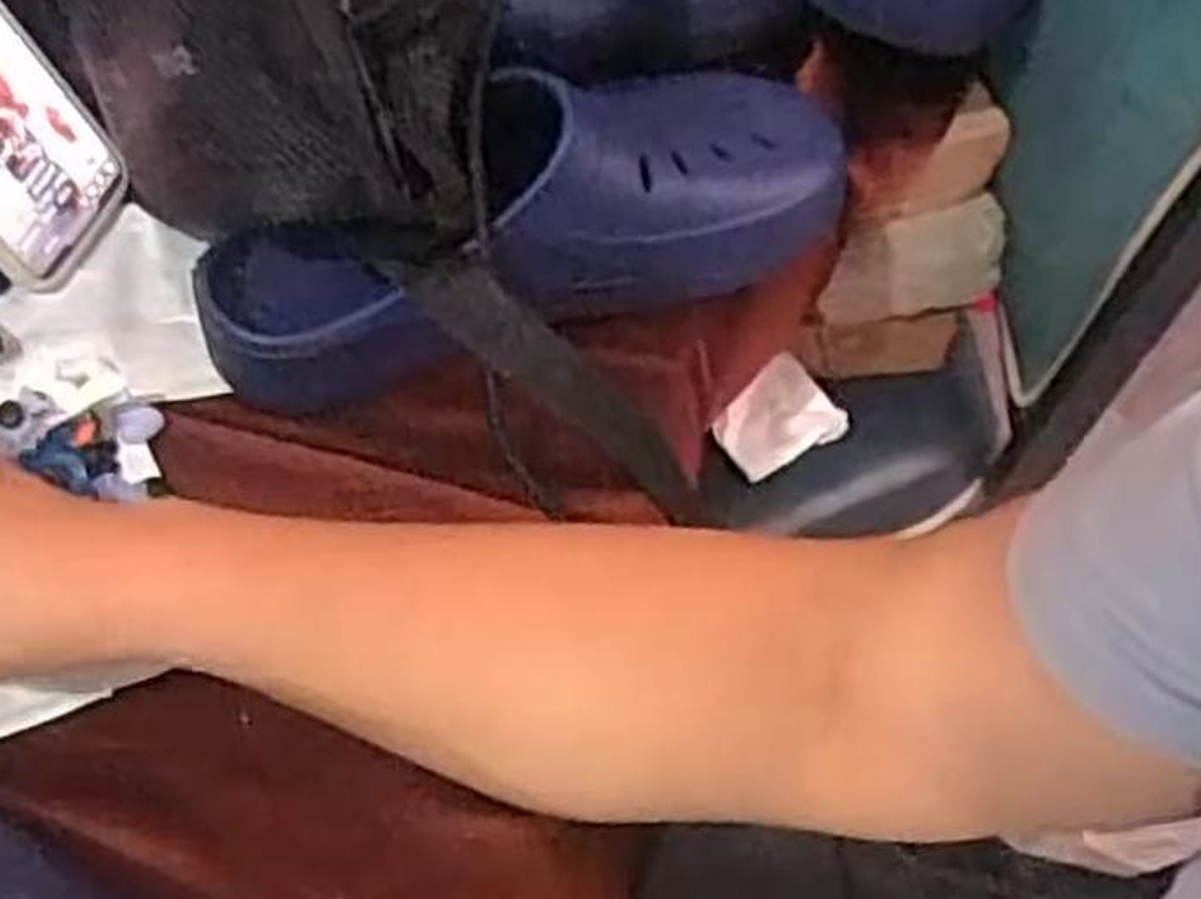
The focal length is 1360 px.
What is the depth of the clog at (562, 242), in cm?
51.6
